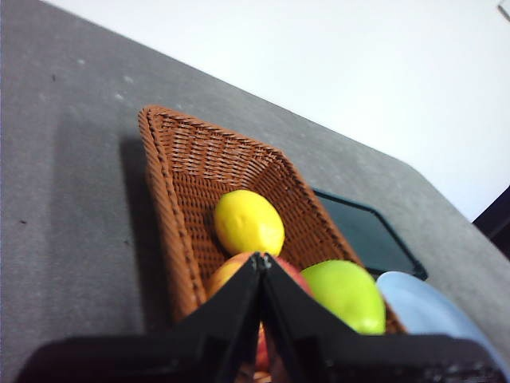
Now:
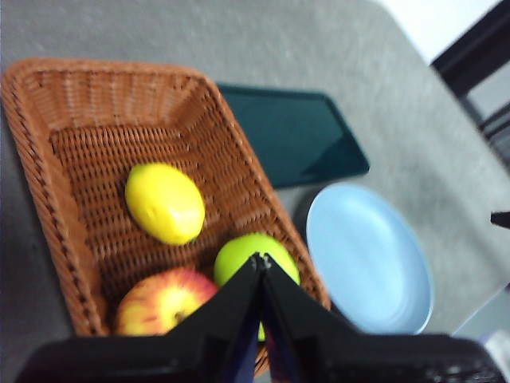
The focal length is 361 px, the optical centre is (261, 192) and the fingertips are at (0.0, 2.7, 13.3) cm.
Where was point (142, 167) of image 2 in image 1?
[234, 191]
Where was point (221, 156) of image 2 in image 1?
[294, 213]
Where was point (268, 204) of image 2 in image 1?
[341, 248]
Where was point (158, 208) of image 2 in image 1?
[246, 216]
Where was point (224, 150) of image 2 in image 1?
[296, 207]
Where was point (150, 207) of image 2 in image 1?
[239, 215]
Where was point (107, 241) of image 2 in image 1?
[201, 252]
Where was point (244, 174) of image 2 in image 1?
[316, 225]
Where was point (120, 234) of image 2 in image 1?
[208, 250]
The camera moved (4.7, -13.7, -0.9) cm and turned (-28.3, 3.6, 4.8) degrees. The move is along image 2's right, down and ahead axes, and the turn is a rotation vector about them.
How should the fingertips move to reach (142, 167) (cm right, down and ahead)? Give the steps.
Same point in image 1: (234, 191)
Lens distortion: small
Without the rotation = (234, 191) rotated by (28.3, -3.6, -4.8) degrees = (197, 0)
Shift in y = 0 - 167 = -167 px
Pixels from centre = 0 - 192 = -192 px
Depth = (focal length * move down - pixels from centre * move ahead) / shift = (361 * (-13.7) - (-192) * (-0.9)) / (-167) = (-4945.7 - 172.8) / (-167) = -5118.5 / (-167) = 30.6 cm
Right of the camera = (x - centre x) * depth / focal length = (142 - 261) * 30.6 / 361 = -10.1 cm
Down from the camera = (y - centre y) * depth / focal length = (167 - 192) * 30.6 / 361 = -2.1 cm
Offset = (right, down, depth) - fingertips = (-10.1, -2.1, 30.6) - (0.0, 2.7, 13.3) = (-10.1, -4.8, 17.3) cm
Between the fingers? no
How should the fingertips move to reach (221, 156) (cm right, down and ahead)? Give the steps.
Same point in image 1: (294, 213)
Lens distortion: small
Without the rotation = (294, 213) rotated by (28.3, -3.6, -4.8) degrees = (267, 22)
Shift in y = 22 - 156 = -134 px
Pixels from centre = 22 - 192 = -170 px
Depth = (focal length * move down - pixels from centre * move ahead) / shift = (361 * (-13.7) - (-170) * (-0.9)) / (-134) = (-4945.7 - 153) / (-134) = -5098.7 / (-134) = 38.0 cm
Right of the camera ~ -4.1 cm
Down from the camera ~ -3.7 cm
Offset = (right, down, depth) - fingertips = (-4.1, -3.7, 38.0) - (0.0, 2.7, 13.3) = (-4.1, -6.4, 24.7) cm
Between the fingers? no
